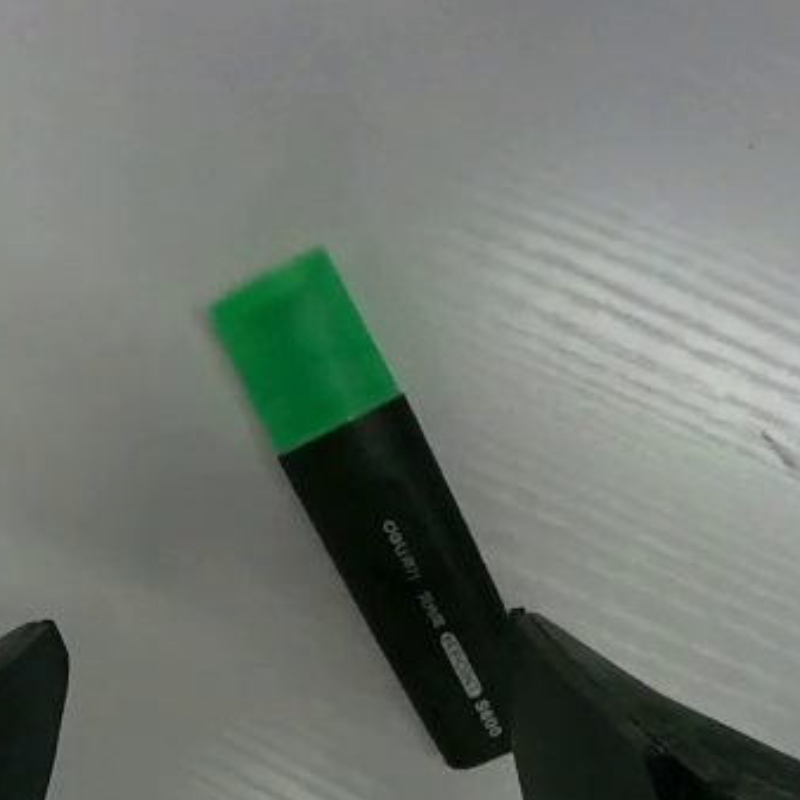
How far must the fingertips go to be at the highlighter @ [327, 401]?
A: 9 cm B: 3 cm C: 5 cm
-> C
